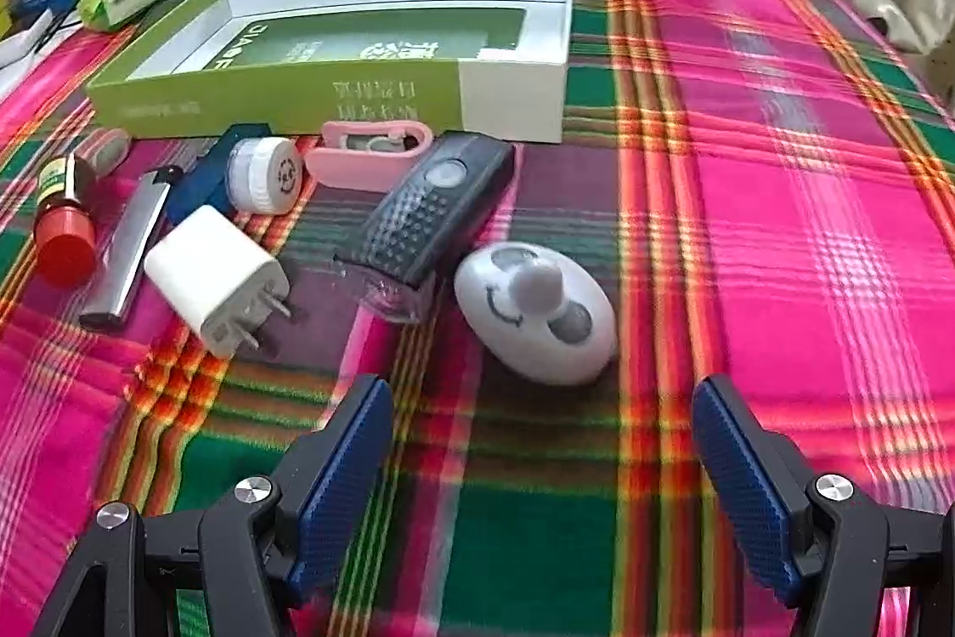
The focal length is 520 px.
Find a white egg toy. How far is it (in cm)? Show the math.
Location: (544, 317)
Edge pixels: (478, 250), (600, 373)
Apparent span = √((600 - 478)² + (373 - 250)²) = 173 px
Physical span ≈ 4.4 cm
Depth = focal length × physical span / apparent span = 520 × 4.4 / 173 = 13.2 cm
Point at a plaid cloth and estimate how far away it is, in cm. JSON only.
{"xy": [544, 605], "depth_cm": 9.4}
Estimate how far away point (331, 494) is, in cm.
7.6
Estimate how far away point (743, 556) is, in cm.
10.0
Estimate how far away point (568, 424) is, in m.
0.124
